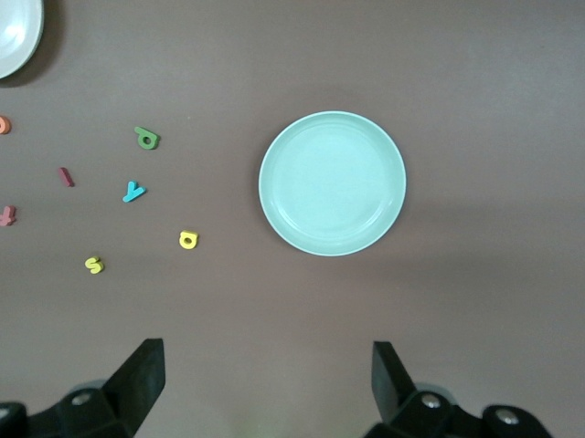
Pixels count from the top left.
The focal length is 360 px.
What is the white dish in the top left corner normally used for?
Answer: Holding or serving food.
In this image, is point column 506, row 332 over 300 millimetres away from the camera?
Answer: Yep
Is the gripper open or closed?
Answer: The gripper is open, with its two black fingers spread wide apart.
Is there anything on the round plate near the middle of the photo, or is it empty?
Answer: The plate is empty.
